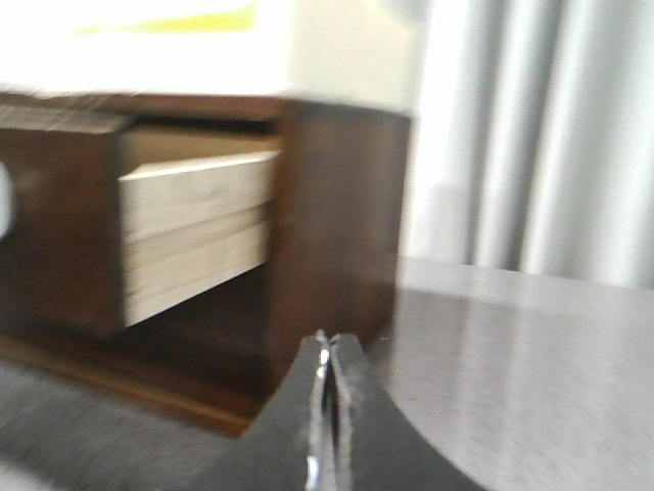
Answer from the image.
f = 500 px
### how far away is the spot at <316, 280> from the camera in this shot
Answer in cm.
around 32.4 cm

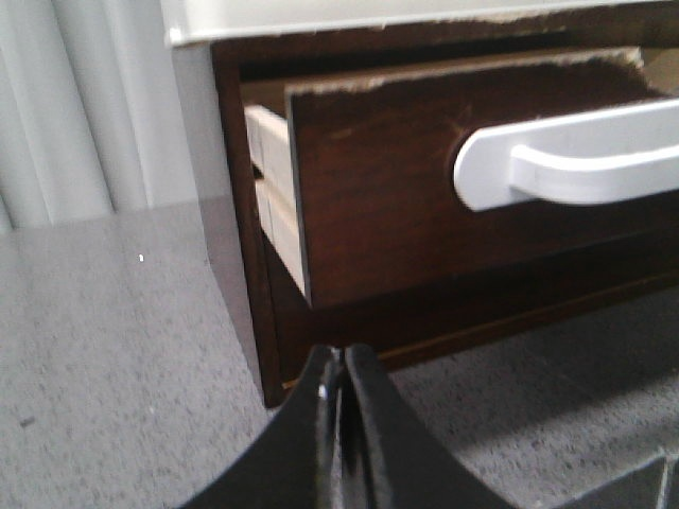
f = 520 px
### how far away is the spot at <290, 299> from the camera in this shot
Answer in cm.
around 28.8 cm

